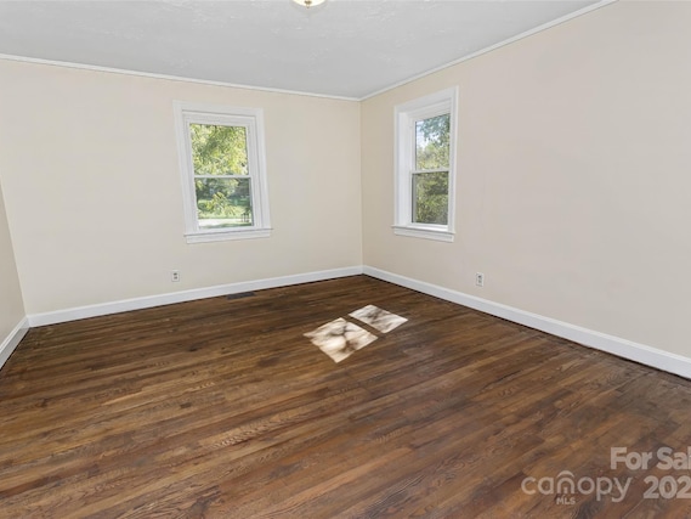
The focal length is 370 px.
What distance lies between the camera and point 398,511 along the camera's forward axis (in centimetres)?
153

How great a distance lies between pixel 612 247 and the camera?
2758 mm

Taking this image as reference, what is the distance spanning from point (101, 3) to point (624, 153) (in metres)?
3.70

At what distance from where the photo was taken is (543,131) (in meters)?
3.11

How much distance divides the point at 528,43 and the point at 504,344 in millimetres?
2509

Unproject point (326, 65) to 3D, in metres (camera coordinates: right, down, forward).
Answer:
(-0.19, -1.95, 3.74)

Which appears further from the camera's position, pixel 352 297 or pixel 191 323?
pixel 352 297

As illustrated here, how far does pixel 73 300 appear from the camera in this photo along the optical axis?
3887 millimetres

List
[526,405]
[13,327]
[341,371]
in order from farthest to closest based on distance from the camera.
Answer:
[13,327] → [341,371] → [526,405]

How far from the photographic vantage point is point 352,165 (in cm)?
540

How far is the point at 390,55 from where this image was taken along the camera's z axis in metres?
3.51

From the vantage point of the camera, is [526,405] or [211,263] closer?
[526,405]

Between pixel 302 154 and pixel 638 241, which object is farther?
pixel 302 154

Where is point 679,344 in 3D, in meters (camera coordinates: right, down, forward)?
(2.24, 0.57, 2.49)

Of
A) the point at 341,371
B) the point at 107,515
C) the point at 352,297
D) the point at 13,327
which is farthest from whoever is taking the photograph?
the point at 352,297

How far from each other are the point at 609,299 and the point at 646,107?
53.6 inches

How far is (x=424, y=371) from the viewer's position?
106 inches

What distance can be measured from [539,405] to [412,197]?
3099 mm

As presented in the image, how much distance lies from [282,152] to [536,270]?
3.29m

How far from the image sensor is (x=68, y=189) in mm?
3728

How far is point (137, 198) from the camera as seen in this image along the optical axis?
4.06m

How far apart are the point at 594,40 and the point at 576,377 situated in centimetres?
240

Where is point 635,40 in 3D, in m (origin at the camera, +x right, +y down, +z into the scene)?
(1.94, -1.46, 2.49)
